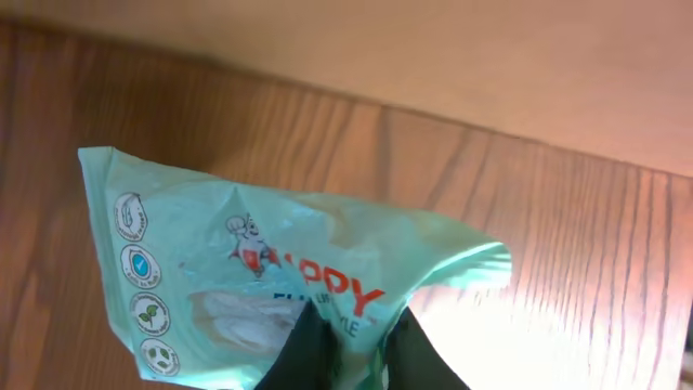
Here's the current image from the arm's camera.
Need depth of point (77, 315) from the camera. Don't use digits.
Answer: Twenty-two centimetres
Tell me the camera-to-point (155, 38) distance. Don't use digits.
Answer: Twenty-one centimetres
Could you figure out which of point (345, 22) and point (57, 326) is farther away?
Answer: Point (57, 326)
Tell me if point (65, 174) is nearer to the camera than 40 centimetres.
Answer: Yes
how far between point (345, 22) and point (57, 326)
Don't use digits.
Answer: Twenty-four centimetres
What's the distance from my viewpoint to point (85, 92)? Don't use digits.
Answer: Twenty-two centimetres
